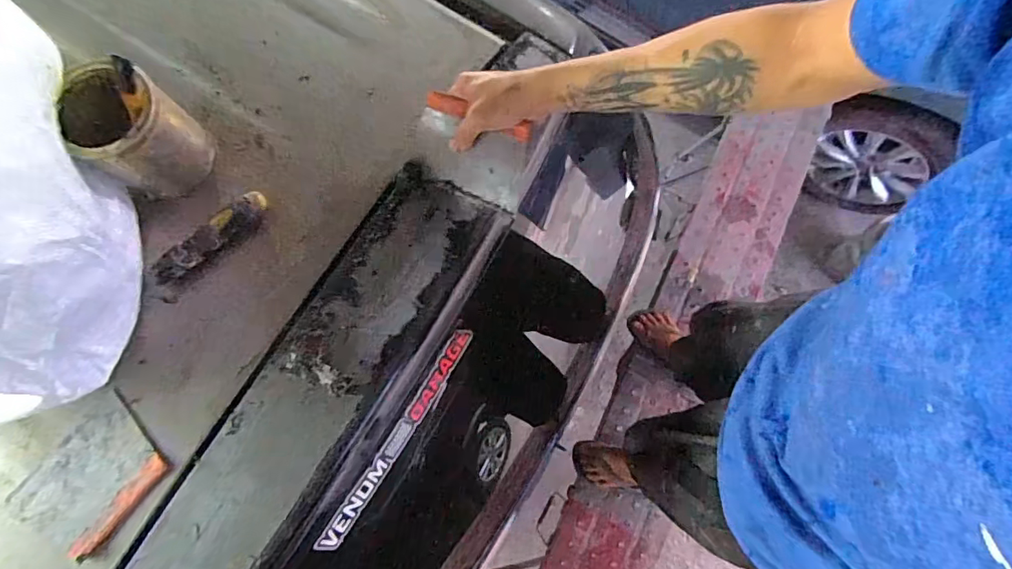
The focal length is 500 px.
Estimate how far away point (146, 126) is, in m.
0.472
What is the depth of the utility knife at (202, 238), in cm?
53.9
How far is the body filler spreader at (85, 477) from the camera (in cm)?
51.4
